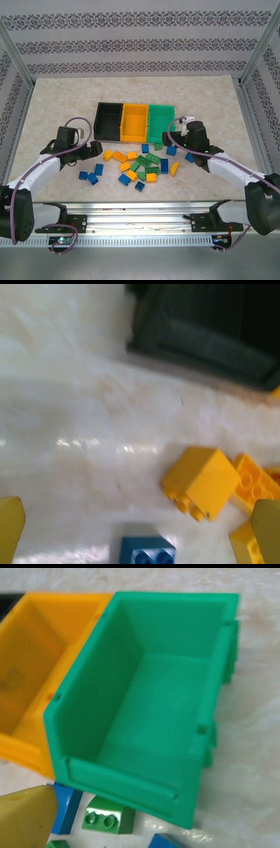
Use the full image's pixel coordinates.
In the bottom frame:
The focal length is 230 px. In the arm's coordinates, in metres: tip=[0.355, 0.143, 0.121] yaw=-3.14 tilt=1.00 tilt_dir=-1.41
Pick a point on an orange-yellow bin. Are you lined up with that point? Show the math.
Orange-yellow bin: at (16, 673)
Where the gripper would land if it went straight down: (194, 815)
Offset right in the picture ≈ -0.194 m
Offset up in the picture ≈ 0.150 m
Picture right, in the arm's axes = (cos(yaw), sin(yaw)) = (cos(-3.14), sin(-3.14)) = (-1.000, -0.002)
Picture up, in the arm's axes = (-sin(yaw), cos(yaw)) = (0.002, -1.000)
Move = offset right · picture right + offset up · picture up = -0.194 · (-1.000, -0.002) + 0.150 · (0.002, -1.000) = (0.194, -0.150) m
Goal = tip + move = (0.355, 0.143) + (0.194, -0.150) = (0.549, -0.007) m
Distance to move = √(0.194² + (-0.150)²) = 0.245 m
Lined up (within 0.02 m)? 0.245 ≥ 0.02, so no
